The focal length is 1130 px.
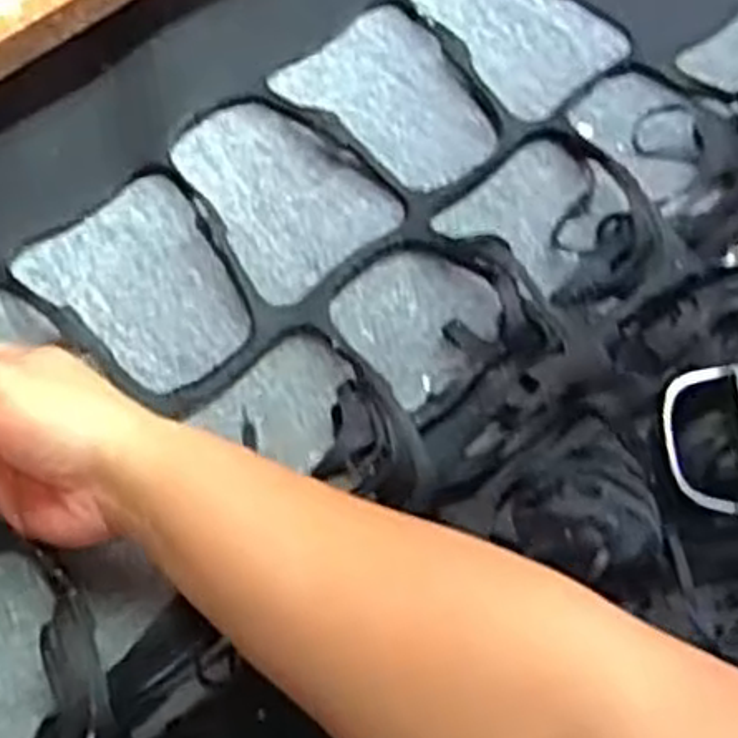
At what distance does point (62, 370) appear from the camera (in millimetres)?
472

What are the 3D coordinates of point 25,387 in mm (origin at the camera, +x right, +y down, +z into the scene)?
(-140, 8, 463)

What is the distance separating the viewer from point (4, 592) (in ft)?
1.688

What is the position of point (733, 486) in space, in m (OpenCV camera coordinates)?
(0.174, 0.056, 0.536)

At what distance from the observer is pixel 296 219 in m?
0.603

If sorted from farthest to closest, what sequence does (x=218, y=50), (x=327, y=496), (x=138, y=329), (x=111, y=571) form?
(x=218, y=50)
(x=138, y=329)
(x=111, y=571)
(x=327, y=496)

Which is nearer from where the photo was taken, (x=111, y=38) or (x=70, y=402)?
(x=70, y=402)

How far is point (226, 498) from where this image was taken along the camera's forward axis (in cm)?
44.0

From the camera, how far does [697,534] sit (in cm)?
53.3

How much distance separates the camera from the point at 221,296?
1.902 feet

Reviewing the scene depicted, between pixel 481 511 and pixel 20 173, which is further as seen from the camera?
pixel 20 173

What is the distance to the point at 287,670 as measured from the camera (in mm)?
425

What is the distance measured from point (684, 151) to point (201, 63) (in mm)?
270

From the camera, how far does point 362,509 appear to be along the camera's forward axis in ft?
1.400

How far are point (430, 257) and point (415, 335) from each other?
44mm

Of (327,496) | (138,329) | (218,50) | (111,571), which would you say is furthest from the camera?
(218,50)

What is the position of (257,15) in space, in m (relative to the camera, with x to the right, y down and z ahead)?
(-0.063, -0.201, 0.648)

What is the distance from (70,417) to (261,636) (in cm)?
11.8

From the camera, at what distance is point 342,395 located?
539 millimetres

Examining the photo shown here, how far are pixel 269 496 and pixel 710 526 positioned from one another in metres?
0.224

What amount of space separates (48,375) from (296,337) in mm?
139

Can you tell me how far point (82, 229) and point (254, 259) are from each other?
0.092 meters

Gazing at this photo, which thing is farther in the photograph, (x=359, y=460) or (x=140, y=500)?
(x=359, y=460)
